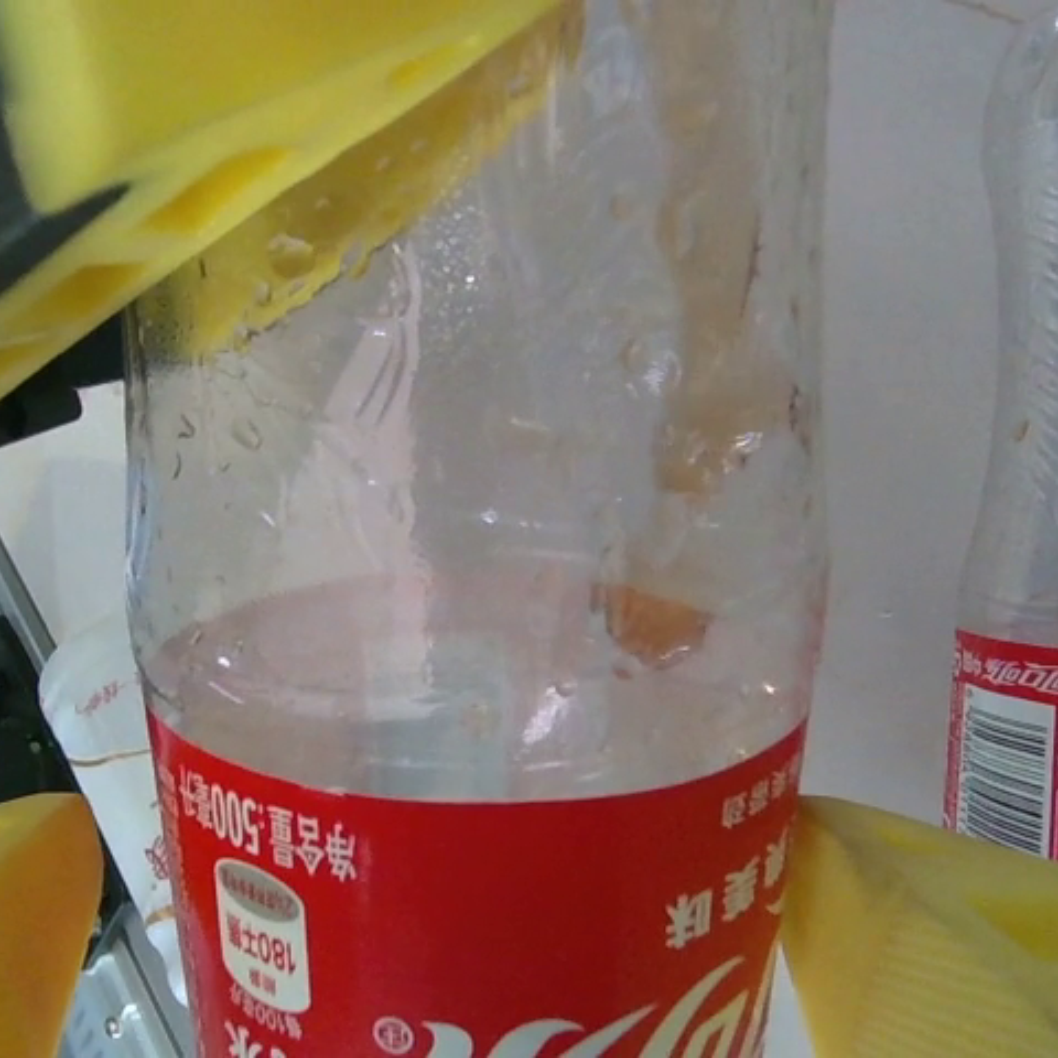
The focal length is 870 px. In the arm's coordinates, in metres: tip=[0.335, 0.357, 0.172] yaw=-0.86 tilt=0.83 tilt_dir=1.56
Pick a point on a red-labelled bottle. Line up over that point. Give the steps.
Red-labelled bottle: at (472, 882)
Going straight down, the gripper lands at: (435, 838)
Gap right in the image: about 0.019 m
Gap up in the image: about 0.005 m (measured parallel to the ground, though from here the point appears below the landing spot)
Image right, in the arm's axes = (cos(yaw), sin(yaw)) = (cos(-0.86), sin(-0.86)) = (0.652, -0.758)
Image up, in the arm's axes = (-sin(yaw), cos(yaw)) = (0.758, 0.652)
Move = gap right * image right + gap up * image up = 0.019 * (0.652, -0.758) + 0.005 * (0.758, 0.652) = (0.016, -0.011) m
Target = tip + move = (0.335, 0.357) + (0.016, -0.011) = (0.351, 0.346) m
Length of the move = sqrt(0.016^2 + (-0.011)^2) = 0.019 m
Already lined up (within 0.02 m)? 0.019 < 0.02, so yes
